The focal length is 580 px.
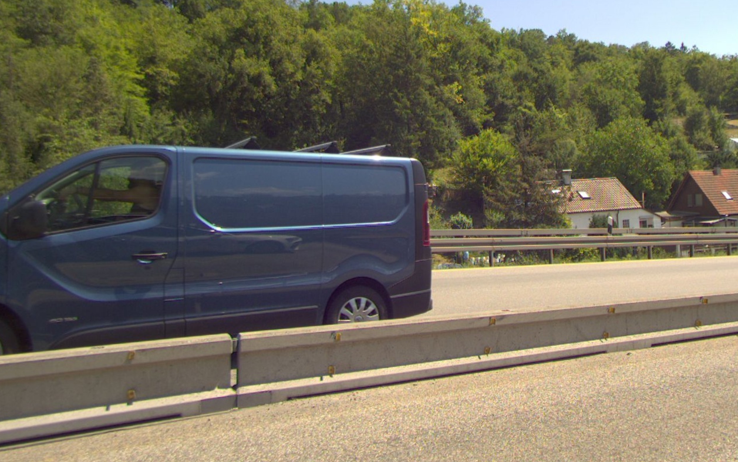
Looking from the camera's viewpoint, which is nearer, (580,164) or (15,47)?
(15,47)

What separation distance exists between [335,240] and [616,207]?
5361cm

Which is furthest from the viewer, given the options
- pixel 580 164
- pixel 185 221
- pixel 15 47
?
pixel 580 164

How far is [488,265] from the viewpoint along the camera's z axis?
6343 millimetres

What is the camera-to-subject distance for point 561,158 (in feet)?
216

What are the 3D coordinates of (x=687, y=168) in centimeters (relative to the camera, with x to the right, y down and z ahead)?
(3417, -641, 5846)

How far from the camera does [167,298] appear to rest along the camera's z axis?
5397 mm

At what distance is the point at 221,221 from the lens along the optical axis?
532 cm

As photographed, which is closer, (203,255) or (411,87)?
(203,255)

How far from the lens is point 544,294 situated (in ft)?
30.6

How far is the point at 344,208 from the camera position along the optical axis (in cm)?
577

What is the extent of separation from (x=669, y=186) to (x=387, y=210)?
6941 cm

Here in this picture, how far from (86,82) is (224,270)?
45461 mm

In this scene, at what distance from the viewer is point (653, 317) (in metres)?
6.22

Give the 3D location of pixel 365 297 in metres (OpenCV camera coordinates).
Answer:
(-0.03, 0.63, 5.80)

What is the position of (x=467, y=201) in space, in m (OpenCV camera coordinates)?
(1.10, -0.31, 6.35)

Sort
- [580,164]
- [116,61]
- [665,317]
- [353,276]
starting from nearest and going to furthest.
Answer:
[353,276], [665,317], [116,61], [580,164]

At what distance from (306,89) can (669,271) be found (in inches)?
2814

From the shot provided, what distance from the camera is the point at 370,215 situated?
5870mm

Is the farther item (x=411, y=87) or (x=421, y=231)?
(x=411, y=87)

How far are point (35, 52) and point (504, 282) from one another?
48397 mm

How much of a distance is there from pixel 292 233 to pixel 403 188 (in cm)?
125

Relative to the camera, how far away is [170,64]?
6946 cm
